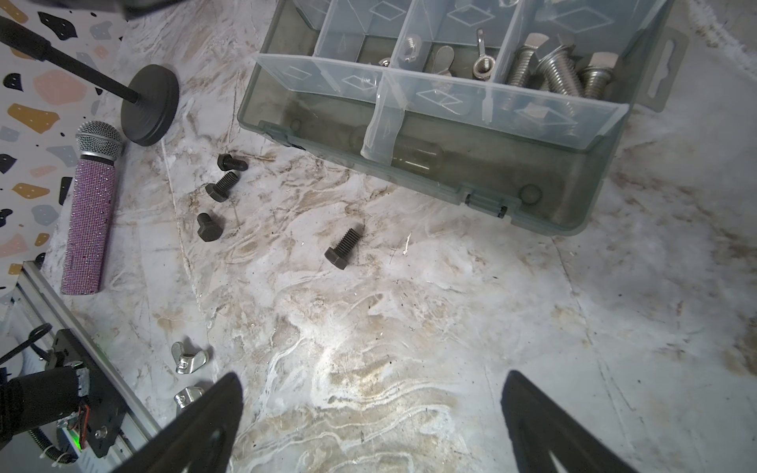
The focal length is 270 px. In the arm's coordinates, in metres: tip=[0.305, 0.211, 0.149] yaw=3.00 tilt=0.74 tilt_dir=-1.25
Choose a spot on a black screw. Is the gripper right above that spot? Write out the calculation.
Black screw: at (337, 253)
Where the gripper would land: (435, 332)
Offset right in the picture ≈ -0.081 m
Offset up in the picture ≈ 0.061 m
Picture right, in the arm's axes = (cos(yaw), sin(yaw)) = (cos(3.00), sin(3.00)) = (-0.990, 0.141)
Picture up, in the arm's axes = (-sin(yaw), cos(yaw)) = (-0.141, -0.990)
Move = offset right * picture right + offset up * picture up = -0.081 * (-0.990, 0.141) + 0.061 * (-0.141, -0.990) = (0.072, -0.072) m
Target = tip + move = (0.305, 0.211) + (0.072, -0.072) = (0.377, 0.139) m
Distance to move = sqrt(0.072^2 + (-0.072)^2) = 0.102 m
Lined up (within 0.02 m)? 0.102 >= 0.02, so no
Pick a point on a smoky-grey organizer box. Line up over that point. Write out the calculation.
Smoky-grey organizer box: at (508, 150)
Where the gripper would land: (435, 332)
Offset right in the picture ≈ 0.064 m
Offset up in the picture ≈ 0.132 m
Picture right, in the arm's axes = (cos(yaw), sin(yaw)) = (cos(3.00), sin(3.00)) = (-0.990, 0.141)
Picture up, in the arm's axes = (-sin(yaw), cos(yaw)) = (-0.141, -0.990)
Move = offset right * picture right + offset up * picture up = 0.064 * (-0.990, 0.141) + 0.132 * (-0.141, -0.990) = (-0.082, -0.122) m
Target = tip + move = (0.305, 0.211) + (-0.082, -0.122) = (0.223, 0.089) m
Distance to move = sqrt((-0.082)^2 + (-0.122)^2) = 0.147 m
Already lined up (within 0.02 m)? 0.147 >= 0.02, so no
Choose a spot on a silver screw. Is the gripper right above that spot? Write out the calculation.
Silver screw: at (550, 61)
Where the gripper would land: (435, 332)
Offset right in the picture ≈ 0.089 m
Offset up in the picture ≈ 0.169 m
Picture right, in the arm's axes = (cos(yaw), sin(yaw)) = (cos(3.00), sin(3.00)) = (-0.990, 0.141)
Picture up, in the arm's axes = (-sin(yaw), cos(yaw)) = (-0.141, -0.990)
Move = offset right * picture right + offset up * picture up = 0.089 * (-0.990, 0.141) + 0.169 * (-0.141, -0.990) = (-0.112, -0.155) m
Target = tip + move = (0.305, 0.211) + (-0.112, -0.155) = (0.193, 0.056) m
Distance to move = sqrt((-0.112)^2 + (-0.155)^2) = 0.191 m
Lined up (within 0.02 m)? 0.191 >= 0.02, so no
